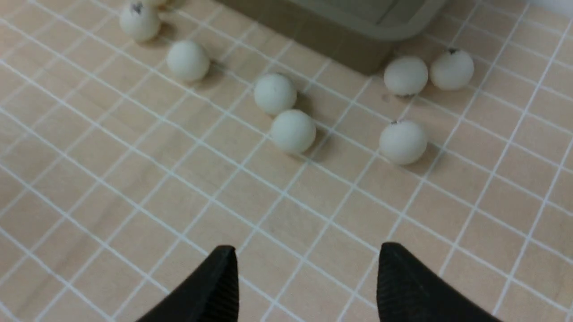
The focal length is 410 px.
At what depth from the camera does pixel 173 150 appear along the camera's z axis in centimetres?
37.7

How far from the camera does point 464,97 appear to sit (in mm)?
406

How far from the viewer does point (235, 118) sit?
1.290ft

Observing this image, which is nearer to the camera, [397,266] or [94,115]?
[397,266]

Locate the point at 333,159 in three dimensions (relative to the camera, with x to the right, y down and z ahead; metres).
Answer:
(0.035, -0.008, 0.372)

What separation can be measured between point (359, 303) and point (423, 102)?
8.11 inches

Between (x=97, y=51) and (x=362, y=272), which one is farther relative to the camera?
(x=97, y=51)

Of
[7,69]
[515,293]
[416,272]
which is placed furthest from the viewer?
[7,69]

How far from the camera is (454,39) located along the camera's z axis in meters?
0.44

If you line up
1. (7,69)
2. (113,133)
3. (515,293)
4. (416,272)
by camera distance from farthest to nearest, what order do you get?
(7,69), (113,133), (515,293), (416,272)

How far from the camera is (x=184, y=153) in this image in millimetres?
376

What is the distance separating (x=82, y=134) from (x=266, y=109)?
0.575 ft

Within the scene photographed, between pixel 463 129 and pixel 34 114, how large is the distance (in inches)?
16.26

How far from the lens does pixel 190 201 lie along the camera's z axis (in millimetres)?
354

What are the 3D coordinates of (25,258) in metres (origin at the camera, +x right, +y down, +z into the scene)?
(-0.220, 0.074, 0.333)

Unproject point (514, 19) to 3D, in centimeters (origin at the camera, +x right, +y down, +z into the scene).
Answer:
(24.6, -16.8, 45.7)

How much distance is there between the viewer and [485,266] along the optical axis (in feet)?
1.07

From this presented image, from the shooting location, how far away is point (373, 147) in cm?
37.9

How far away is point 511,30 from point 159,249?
429 millimetres

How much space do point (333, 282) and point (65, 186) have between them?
24.8 cm

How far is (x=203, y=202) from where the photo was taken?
1.160ft

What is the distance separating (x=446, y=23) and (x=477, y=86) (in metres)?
0.09
